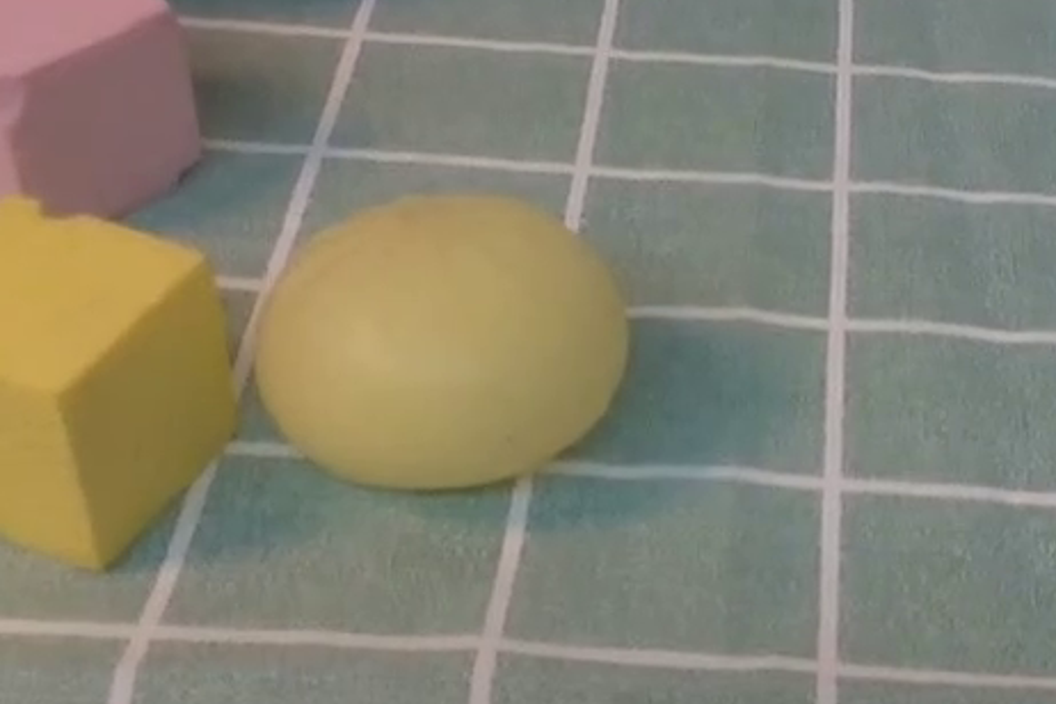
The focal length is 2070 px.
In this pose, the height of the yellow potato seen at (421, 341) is 3.7cm.
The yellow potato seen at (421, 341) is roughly 5.6cm across.
